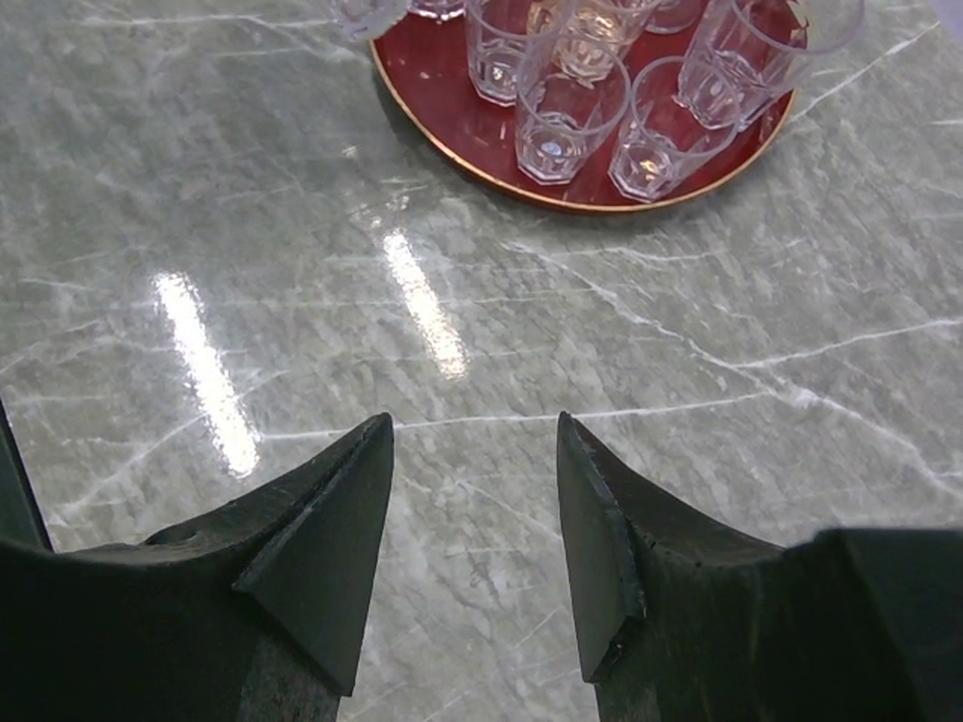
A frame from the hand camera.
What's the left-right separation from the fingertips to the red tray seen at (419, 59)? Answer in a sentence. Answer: The left/right gap between the gripper fingers and the red tray seen at (419, 59) measures 1.9 in to the left.
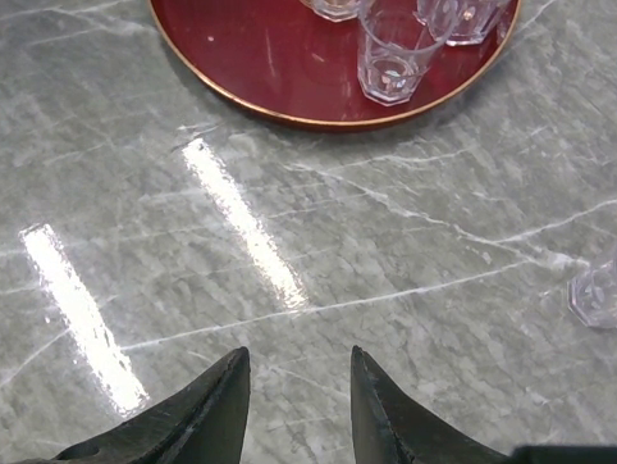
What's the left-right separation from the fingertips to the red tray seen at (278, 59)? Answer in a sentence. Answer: The left/right gap between the gripper fingers and the red tray seen at (278, 59) measures 1.1 in to the left.
